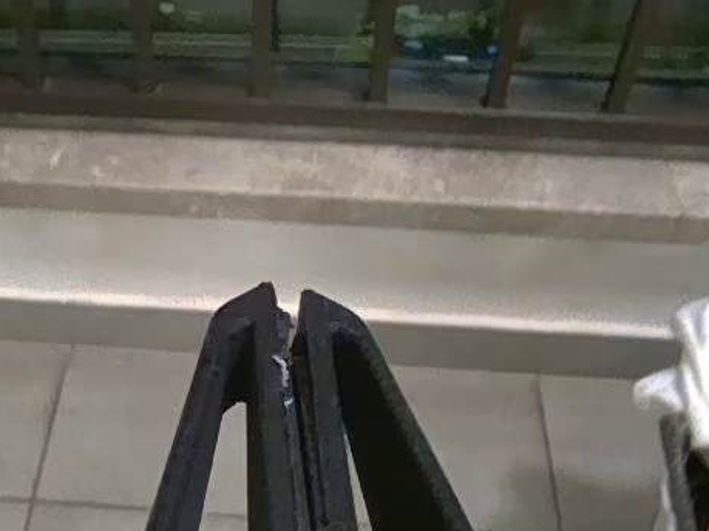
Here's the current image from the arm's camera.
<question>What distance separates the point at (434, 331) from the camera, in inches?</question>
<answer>48.9 inches</answer>
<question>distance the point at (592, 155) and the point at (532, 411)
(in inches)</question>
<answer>12.1 inches</answer>
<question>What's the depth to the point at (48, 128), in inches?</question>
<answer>44.1 inches</answer>
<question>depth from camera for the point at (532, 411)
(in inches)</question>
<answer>49.0 inches</answer>
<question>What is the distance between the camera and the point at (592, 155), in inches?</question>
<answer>45.8 inches</answer>
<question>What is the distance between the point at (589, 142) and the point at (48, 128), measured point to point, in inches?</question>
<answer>23.3 inches</answer>
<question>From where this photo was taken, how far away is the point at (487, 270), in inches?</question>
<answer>47.0 inches</answer>
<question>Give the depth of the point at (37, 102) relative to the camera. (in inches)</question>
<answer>43.0 inches</answer>
